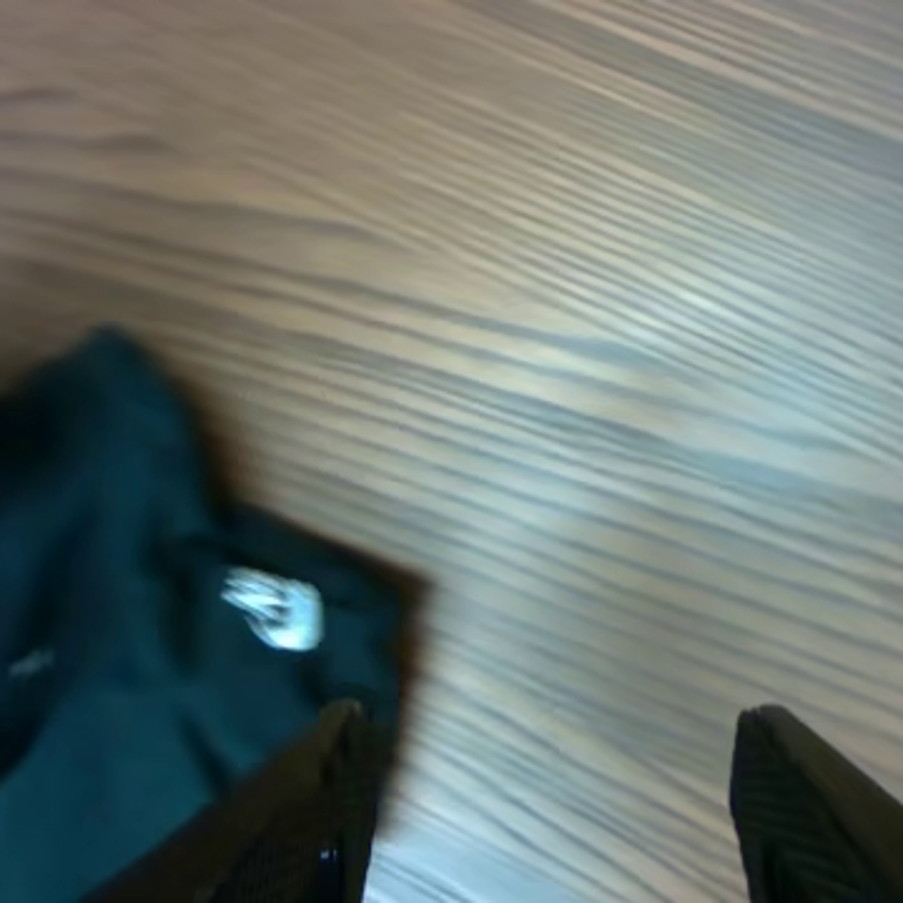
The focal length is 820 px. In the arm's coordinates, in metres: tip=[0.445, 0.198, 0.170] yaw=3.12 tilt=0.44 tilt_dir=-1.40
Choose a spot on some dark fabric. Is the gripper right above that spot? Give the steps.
Dark fabric: at (71, 540)
Going straight down, the gripper lands at: (600, 554)
Offset right in the picture ≈ -0.172 m
Offset up in the picture ≈ 0.003 m
Picture right, in the arm's axes = (cos(yaw), sin(yaw)) = (cos(3.12), sin(3.12)) = (-1.000, 0.022)
Picture up, in the arm's axes = (-sin(yaw), cos(yaw)) = (-0.022, -1.000)
Move = offset right × picture right + offset up × picture up = -0.172 × (-1.000, 0.022) + 0.003 × (-0.022, -1.000) = (0.172, -0.007) m
Goal = tip + move = (0.445, 0.198) + (0.172, -0.007) = (0.617, 0.191) m
Length of the move = √(0.172² + (-0.007)²) = 0.172 m
Lined up (within 0.02 m)? 0.172 ≥ 0.02, so no
